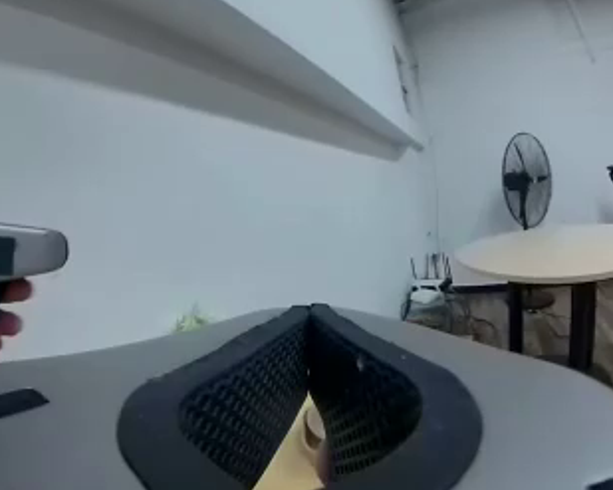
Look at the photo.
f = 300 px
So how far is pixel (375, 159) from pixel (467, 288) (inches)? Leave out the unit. 72.0
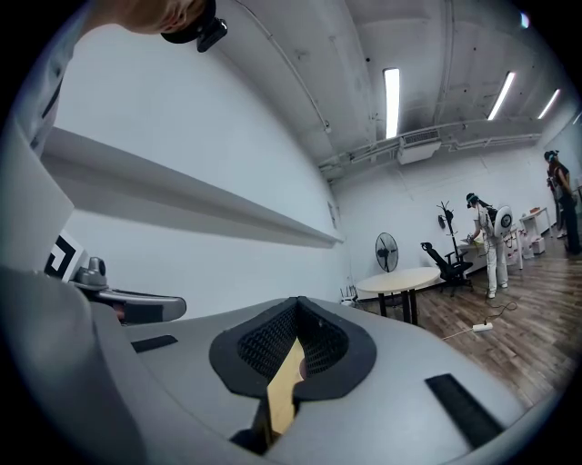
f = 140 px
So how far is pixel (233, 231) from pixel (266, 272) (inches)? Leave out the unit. 13.7
